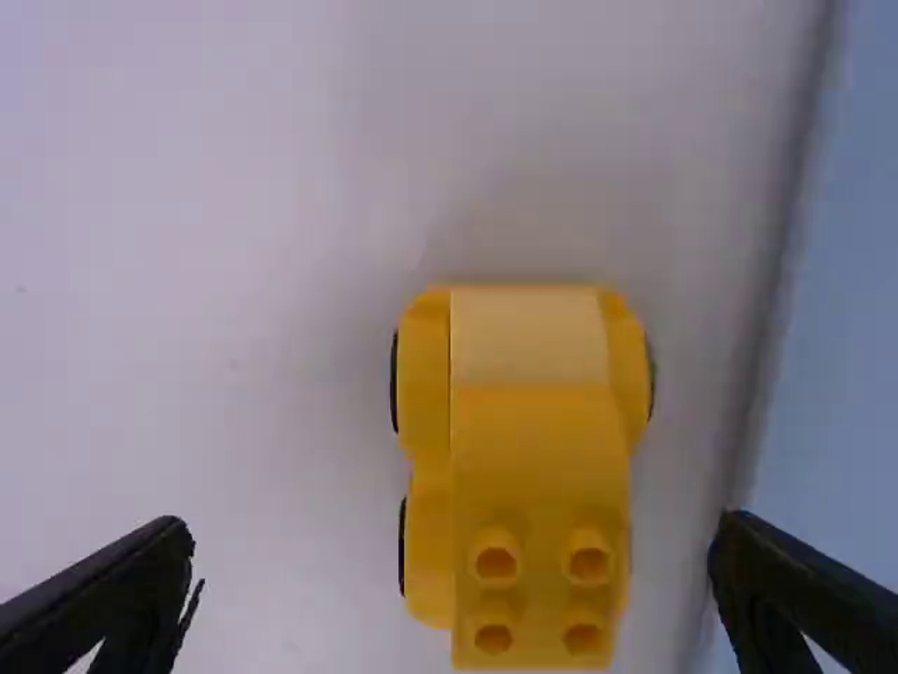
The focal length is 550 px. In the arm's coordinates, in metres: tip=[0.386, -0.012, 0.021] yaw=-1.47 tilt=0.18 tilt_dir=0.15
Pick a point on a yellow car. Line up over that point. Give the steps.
Yellow car: at (533, 437)
Where the gripper would land: (454, 545)
Offset right in the picture ≈ 0.014 m
Offset up in the picture ≈ 0.018 m
Picture right, in the arm's axes = (cos(yaw), sin(yaw)) = (cos(-1.47), sin(-1.47)) = (0.101, -0.995)
Picture up, in the arm's axes = (-sin(yaw), cos(yaw)) = (0.995, 0.101)
Move = offset right × picture right + offset up × picture up = 0.014 × (0.101, -0.995) + 0.018 × (0.995, 0.101) = (0.019, -0.012) m
Goal = tip + move = (0.386, -0.012) + (0.019, -0.012) = (0.405, -0.024) m
Distance to move = √(0.019² + (-0.012)²) = 0.022 m
Already lined up (within 0.02 m)? 0.022 ≥ 0.02, so no
